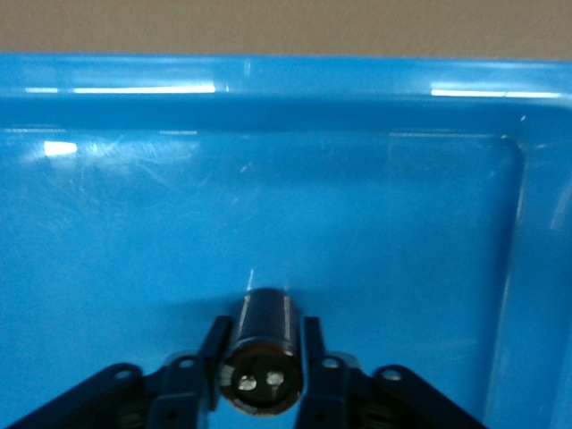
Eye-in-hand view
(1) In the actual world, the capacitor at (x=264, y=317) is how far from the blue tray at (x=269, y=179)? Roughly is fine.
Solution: 2 inches
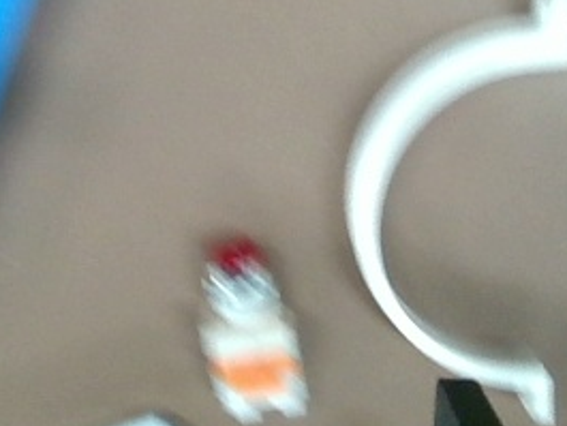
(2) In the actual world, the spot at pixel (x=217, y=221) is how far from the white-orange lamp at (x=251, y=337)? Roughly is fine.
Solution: 2 inches
